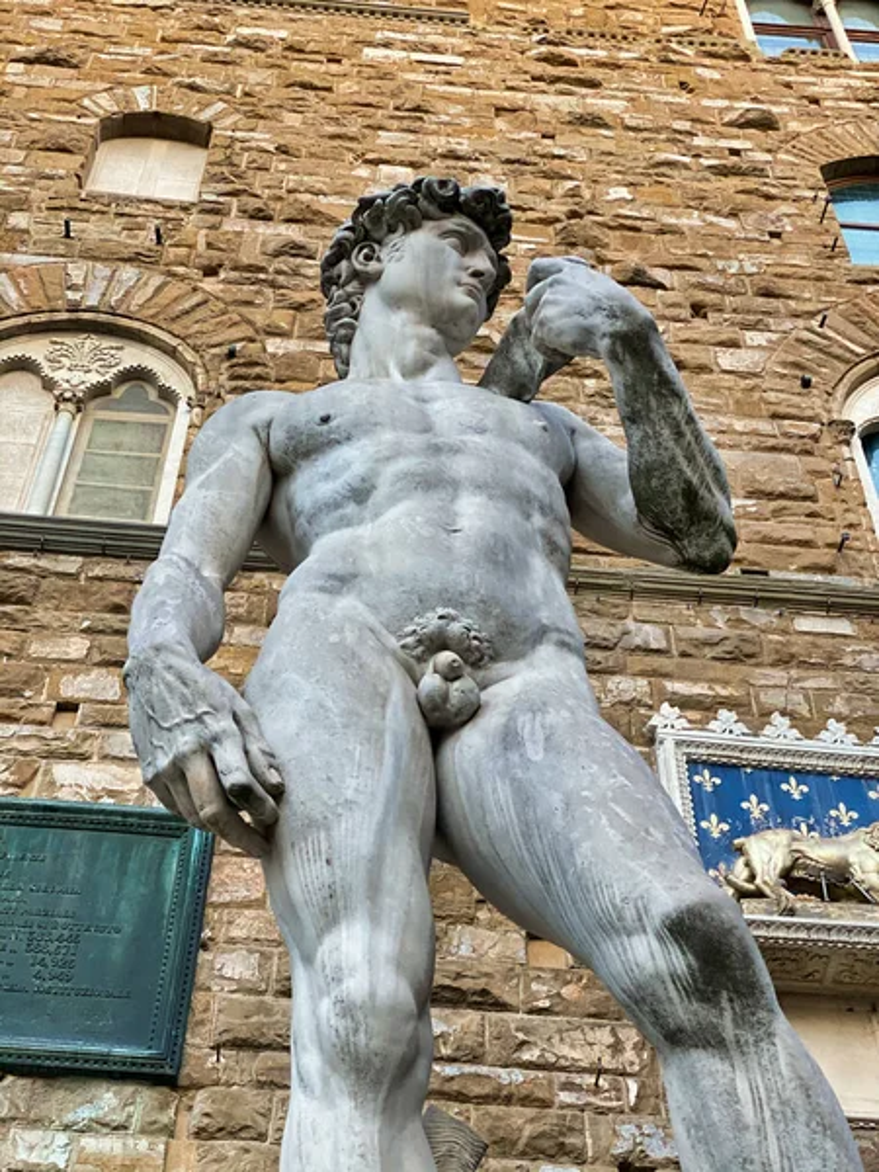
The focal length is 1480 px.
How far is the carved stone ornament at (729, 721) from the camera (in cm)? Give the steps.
Edges: (710, 721), (750, 733)
True size ≈ 15.1 cm
Size in pixels = √((750 − 710)² + (733 − 721)²) = 42 px
Distance from the camera = focal length × true size / size in pixels = 1480 × 15.1 / 42 = 532.1 cm
